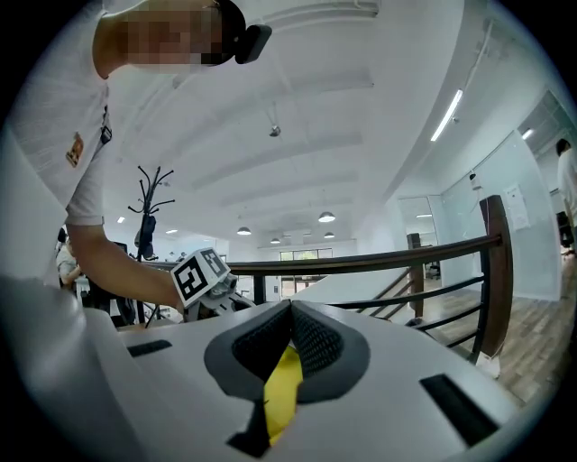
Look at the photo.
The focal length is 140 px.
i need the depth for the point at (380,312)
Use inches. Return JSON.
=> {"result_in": 70.1}
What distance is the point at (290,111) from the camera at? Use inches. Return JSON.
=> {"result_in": 88.2}
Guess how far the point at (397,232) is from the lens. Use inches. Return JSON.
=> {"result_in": 113.7}
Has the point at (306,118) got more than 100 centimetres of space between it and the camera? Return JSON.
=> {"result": true}
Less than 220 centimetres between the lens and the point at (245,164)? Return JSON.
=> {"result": false}
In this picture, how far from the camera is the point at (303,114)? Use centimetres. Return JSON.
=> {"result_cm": 230.7}
